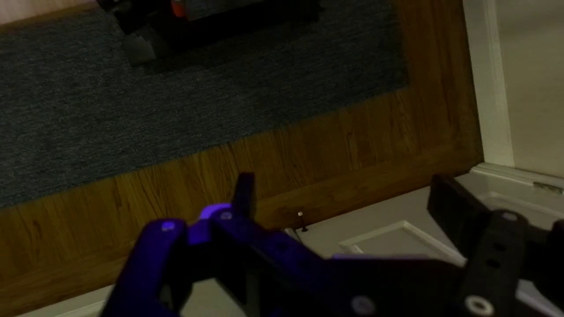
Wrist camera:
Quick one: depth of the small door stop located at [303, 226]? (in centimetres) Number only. 127.7
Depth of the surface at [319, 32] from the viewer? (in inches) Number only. 46.8
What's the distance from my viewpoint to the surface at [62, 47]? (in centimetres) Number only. 103.9
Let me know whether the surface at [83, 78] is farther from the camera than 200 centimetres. Nope.
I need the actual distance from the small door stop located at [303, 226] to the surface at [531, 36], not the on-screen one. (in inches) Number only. 40.9
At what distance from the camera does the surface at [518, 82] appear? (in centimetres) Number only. 120.1
